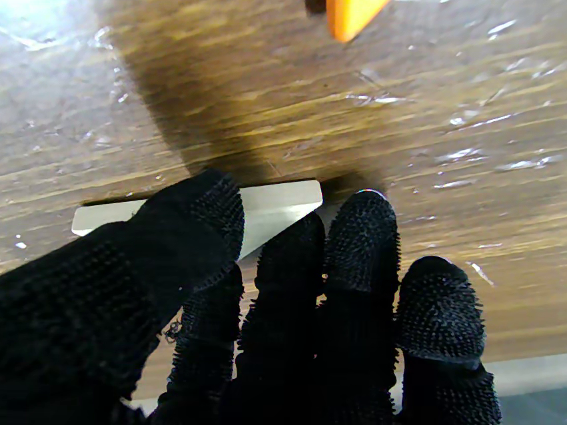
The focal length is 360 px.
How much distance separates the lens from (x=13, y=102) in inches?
2.54

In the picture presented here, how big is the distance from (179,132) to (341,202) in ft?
0.177

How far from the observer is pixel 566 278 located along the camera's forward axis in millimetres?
165

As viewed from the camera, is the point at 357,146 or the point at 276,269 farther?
the point at 276,269

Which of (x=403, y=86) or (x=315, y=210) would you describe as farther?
(x=315, y=210)

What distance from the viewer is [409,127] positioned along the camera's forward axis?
0.271 ft

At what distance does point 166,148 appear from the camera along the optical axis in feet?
0.258

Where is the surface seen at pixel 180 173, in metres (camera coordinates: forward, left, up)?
(0.086, 0.024, 0.009)

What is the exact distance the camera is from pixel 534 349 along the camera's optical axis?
28.6 cm

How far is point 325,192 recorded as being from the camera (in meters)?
0.102

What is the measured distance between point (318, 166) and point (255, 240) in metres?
0.035

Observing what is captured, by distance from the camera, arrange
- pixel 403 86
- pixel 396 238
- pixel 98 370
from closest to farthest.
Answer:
pixel 98 370 < pixel 403 86 < pixel 396 238

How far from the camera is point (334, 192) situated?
0.334 ft

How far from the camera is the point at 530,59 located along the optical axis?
0.072 metres

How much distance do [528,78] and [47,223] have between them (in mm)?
117

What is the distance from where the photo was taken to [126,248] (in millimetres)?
63

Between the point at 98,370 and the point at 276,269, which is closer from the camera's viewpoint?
the point at 98,370

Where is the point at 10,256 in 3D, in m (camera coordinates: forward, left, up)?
(0.107, 0.086, -0.014)

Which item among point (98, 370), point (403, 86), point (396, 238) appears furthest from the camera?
point (396, 238)

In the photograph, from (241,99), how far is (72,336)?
0.051 m

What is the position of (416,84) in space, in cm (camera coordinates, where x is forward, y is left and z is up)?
(7.3, -2.5, 2.4)

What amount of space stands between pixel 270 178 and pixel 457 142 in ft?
0.145
